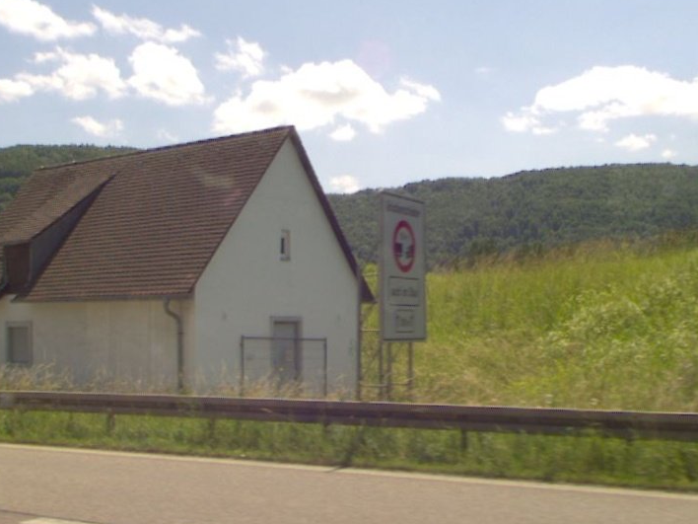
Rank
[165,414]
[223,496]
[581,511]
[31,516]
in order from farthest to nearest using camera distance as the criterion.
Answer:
1. [165,414]
2. [223,496]
3. [581,511]
4. [31,516]

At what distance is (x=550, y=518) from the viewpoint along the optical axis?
851cm

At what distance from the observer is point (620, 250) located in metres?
26.8

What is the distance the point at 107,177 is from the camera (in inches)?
1109

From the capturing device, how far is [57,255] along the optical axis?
2615 cm

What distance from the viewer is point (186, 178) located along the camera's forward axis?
25850 mm

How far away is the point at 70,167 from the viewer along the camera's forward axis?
30086 mm

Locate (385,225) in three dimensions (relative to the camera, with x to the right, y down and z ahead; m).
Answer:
(0.50, -0.47, 13.40)

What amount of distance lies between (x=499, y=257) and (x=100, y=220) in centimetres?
1256

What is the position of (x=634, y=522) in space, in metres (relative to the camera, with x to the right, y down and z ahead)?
(2.47, 2.18, 8.39)

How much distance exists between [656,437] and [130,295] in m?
14.9

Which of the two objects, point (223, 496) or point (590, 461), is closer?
point (223, 496)

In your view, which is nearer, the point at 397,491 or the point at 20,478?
the point at 397,491

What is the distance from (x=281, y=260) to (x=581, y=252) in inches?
369

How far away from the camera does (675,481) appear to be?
34.0 feet

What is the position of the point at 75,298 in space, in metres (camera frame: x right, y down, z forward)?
(-6.85, 0.88, 23.88)

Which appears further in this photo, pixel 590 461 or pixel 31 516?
pixel 590 461

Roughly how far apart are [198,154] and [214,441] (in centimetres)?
1417

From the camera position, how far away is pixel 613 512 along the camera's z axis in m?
8.86

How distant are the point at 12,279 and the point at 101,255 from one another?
10.2ft

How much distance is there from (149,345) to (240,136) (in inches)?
248

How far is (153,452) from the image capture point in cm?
1365

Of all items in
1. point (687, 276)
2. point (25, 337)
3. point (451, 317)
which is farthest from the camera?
point (451, 317)
